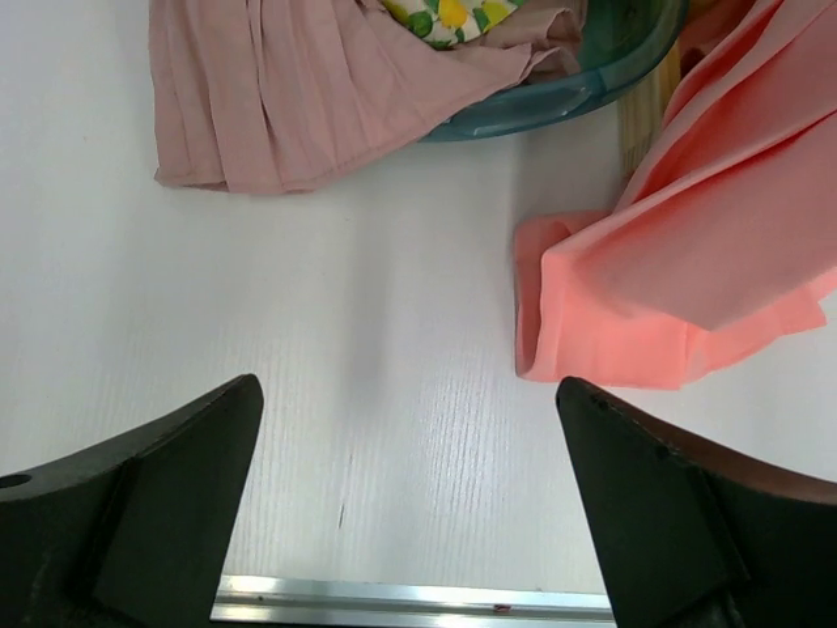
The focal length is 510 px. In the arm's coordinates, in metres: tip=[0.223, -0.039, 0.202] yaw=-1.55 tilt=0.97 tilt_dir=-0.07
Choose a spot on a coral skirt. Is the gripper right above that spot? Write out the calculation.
Coral skirt: pixel (654, 288)
Spot straight below the gripper: (380, 376)
Gap right in the image ≈ 0.142 m
Gap up in the image ≈ 0.049 m
Image right, in the arm's axes = (cos(yaw), sin(yaw)) = (cos(-1.55), sin(-1.55)) = (0.021, -1.000)
Image up, in the arm's axes = (-sin(yaw), cos(yaw)) = (1.000, 0.021)
Move = gap right · image right + gap up · image up = 0.142 · (0.021, -1.000) + 0.049 · (1.000, 0.021) = (0.052, -0.141) m
Target = tip + move = (0.223, -0.039) + (0.052, -0.141) = (0.275, -0.180) m
Length of the move = √(0.052² + (-0.141)²) = 0.150 m
Lined up (within 0.02 m)? 0.150 ≥ 0.02, so no
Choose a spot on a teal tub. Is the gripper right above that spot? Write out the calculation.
Teal tub: pixel (576, 92)
Spot straight below the gripper: (380, 376)
Gap right in the image ≈ 0.103 m
Gap up in the image ≈ 0.162 m
Image right, in the arm's axes = (cos(yaw), sin(yaw)) = (cos(-1.55), sin(-1.55)) = (0.021, -1.000)
Image up, in the arm's axes = (-sin(yaw), cos(yaw)) = (1.000, 0.021)
Move = gap right · image right + gap up · image up = 0.103 · (0.021, -1.000) + 0.162 · (1.000, 0.021) = (0.164, -0.100) m
Target = tip + move = (0.223, -0.039) + (0.164, -0.100) = (0.387, -0.139) m
Length of the move = √(0.164² + (-0.100)²) = 0.192 m
Lined up (within 0.02 m)? 0.192 ≥ 0.02, so no
